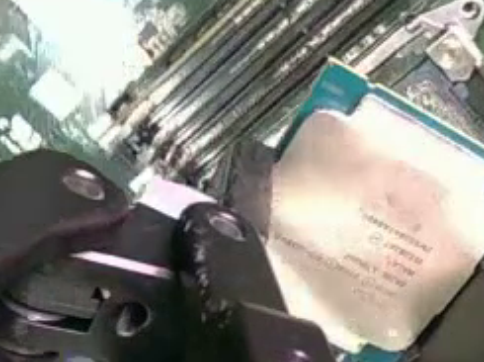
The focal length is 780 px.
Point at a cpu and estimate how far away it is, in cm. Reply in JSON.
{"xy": [376, 226], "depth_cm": 14.3}
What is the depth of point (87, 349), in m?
0.104
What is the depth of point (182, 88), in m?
0.251
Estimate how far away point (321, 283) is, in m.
0.150
